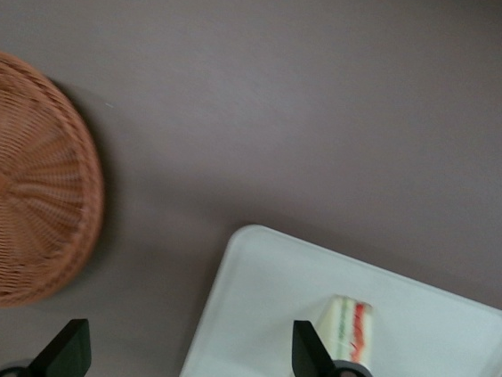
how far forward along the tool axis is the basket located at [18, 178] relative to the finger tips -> 27.2 cm
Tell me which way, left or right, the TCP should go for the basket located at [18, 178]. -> left
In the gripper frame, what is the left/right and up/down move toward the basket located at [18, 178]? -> left: 23.4 cm, then up: 5.2 cm
